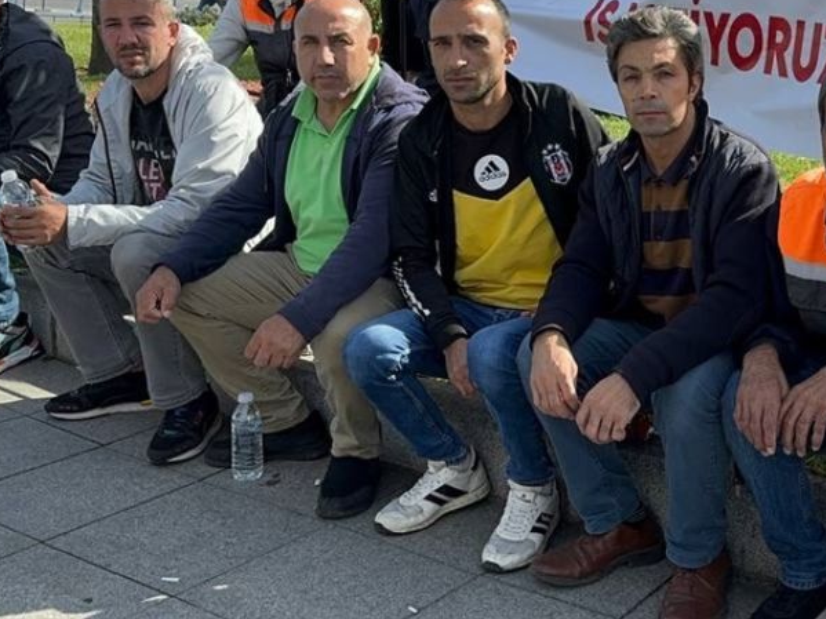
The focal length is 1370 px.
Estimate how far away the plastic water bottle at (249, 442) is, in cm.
419.9
